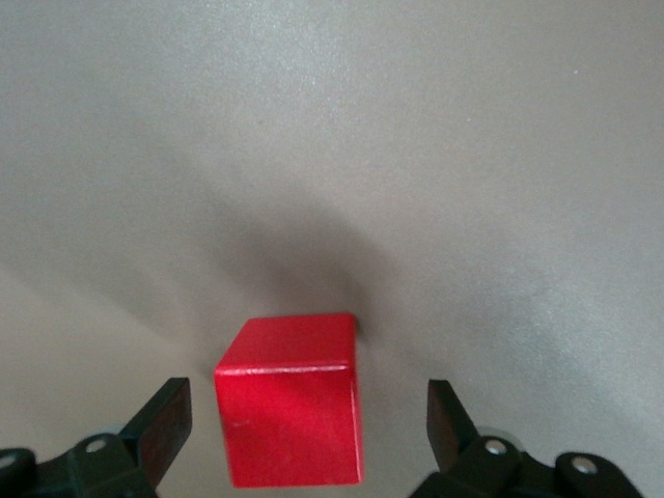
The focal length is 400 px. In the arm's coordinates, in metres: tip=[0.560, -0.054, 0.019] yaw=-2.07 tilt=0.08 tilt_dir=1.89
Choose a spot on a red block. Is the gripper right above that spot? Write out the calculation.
Red block: at (284, 376)
Where the gripper would land: (309, 405)
Gap right in the image ≈ -0.004 m
Gap up in the image ≈ 0.025 m
Image right, in the arm's axes = (cos(yaw), sin(yaw)) = (cos(-2.07), sin(-2.07)) = (-0.479, -0.878)
Image up, in the arm's axes = (-sin(yaw), cos(yaw)) = (0.878, -0.479)
Move = gap right · image right + gap up · image up = -0.004 · (-0.479, -0.878) + 0.025 · (0.878, -0.479) = (0.024, -0.008) m
New position = tip + move = (0.560, -0.054) + (0.024, -0.008) = (0.584, -0.062) m
Distance to move = √(0.024² + (-0.008)²) = 0.025 m
Lined up (within 0.02 m)? 0.025 ≥ 0.02, so no
